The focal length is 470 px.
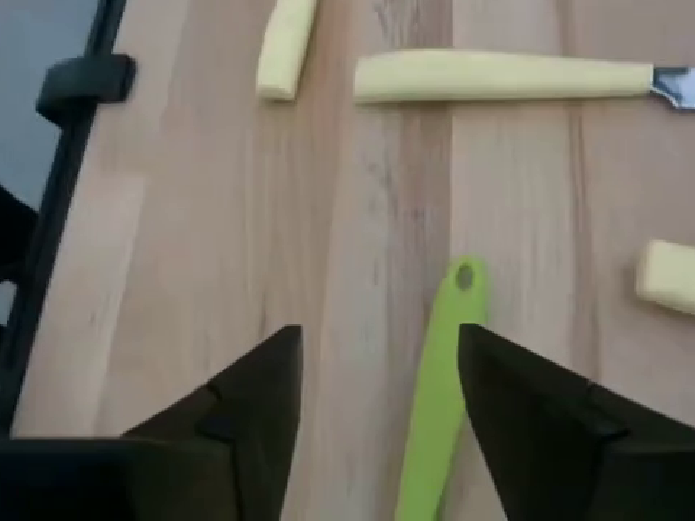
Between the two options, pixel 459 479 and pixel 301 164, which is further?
pixel 301 164

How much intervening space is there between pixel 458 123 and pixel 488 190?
3.2cm

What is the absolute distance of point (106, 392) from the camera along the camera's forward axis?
20.0cm

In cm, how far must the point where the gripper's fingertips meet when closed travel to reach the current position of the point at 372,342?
6.7

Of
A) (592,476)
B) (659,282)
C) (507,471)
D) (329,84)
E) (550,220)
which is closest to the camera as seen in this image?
(592,476)

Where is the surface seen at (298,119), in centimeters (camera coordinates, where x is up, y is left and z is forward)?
(6.4, 2.2, 21.2)

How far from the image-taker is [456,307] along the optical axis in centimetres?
16.5

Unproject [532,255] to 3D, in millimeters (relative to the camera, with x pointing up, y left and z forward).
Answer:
(2, -64, 164)

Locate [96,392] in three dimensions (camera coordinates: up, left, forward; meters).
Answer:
(-0.058, 0.110, 0.201)

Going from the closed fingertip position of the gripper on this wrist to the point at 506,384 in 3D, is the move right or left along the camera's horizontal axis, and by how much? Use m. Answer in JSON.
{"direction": "right", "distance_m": 0.020}

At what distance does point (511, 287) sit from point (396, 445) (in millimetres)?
68

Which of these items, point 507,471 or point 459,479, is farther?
point 459,479

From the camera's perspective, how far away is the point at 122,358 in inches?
8.03

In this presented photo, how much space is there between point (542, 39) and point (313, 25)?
0.106 m

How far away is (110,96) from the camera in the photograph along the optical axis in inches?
9.49

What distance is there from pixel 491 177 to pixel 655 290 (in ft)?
0.215

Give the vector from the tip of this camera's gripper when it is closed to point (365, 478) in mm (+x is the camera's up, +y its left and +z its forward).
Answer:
(-56, 1, 52)

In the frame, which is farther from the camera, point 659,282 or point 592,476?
point 659,282

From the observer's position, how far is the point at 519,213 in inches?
6.70

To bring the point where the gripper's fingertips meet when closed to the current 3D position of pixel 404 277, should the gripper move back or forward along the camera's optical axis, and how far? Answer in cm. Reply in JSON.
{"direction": "forward", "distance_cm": 6.8}

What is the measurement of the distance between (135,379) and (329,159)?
126 millimetres

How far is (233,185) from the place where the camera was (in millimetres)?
213

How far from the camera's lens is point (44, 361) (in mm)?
214

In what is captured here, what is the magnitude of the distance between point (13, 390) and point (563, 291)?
233 millimetres

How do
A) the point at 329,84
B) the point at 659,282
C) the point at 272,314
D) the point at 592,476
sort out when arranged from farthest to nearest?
the point at 329,84 → the point at 272,314 → the point at 659,282 → the point at 592,476

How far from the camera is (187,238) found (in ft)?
0.698

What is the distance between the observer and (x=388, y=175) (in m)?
0.191
